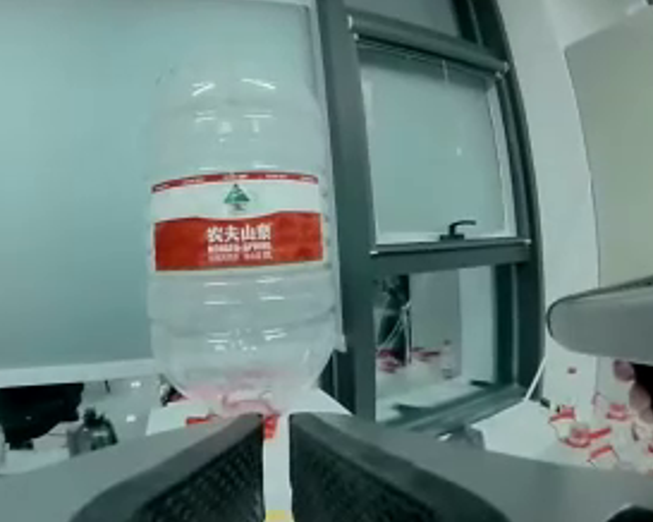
From the camera's viewpoint, the closer of the bottle at (x=240, y=264) and the spot at pixel (x=137, y=226) is the bottle at (x=240, y=264).
In this photo, of the spot at pixel (x=436, y=264) and the spot at pixel (x=517, y=252), the one closer to the camera is the spot at pixel (x=436, y=264).
The z-distance from the camera to the spot at pixel (x=343, y=15) is 1072 mm.
